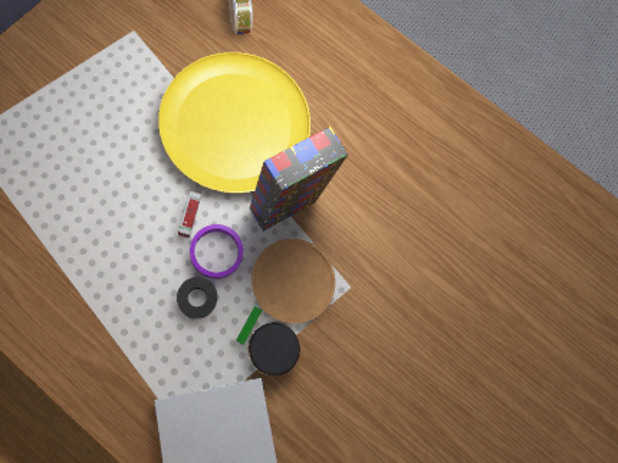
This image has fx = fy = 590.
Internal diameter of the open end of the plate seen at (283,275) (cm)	13.8
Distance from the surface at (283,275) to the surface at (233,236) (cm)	11.2
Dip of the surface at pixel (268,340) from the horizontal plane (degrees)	0
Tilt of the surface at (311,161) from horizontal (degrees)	0
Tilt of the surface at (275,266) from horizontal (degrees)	1
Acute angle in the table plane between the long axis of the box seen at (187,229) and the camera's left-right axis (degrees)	78
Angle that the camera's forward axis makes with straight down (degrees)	17
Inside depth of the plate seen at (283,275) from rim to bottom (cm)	0.8
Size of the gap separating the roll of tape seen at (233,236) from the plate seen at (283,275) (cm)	2.3
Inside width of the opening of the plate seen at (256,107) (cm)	27.4
